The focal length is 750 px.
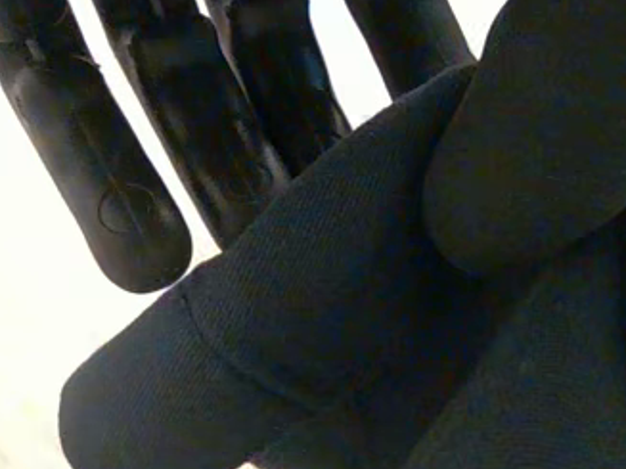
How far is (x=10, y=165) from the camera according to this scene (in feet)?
2.164

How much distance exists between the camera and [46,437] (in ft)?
1.933

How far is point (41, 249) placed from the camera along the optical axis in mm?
640

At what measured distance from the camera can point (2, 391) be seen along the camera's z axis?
595 mm

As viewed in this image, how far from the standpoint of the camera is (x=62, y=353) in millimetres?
614

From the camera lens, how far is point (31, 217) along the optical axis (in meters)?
0.648

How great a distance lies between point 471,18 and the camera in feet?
2.678

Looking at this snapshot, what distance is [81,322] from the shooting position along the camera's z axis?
62.5cm

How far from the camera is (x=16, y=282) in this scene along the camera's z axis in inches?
24.67
